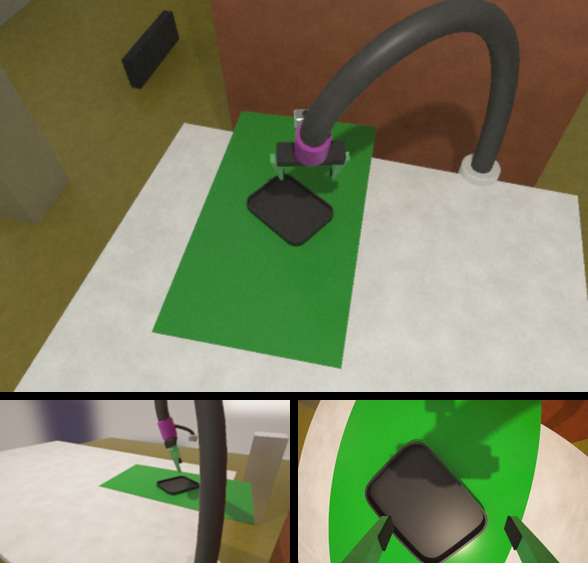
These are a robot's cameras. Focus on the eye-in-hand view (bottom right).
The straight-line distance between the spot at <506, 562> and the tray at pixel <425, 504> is 0.187 m.
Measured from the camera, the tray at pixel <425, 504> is 0.224 m away.
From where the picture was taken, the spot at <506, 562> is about 0.224 m away.
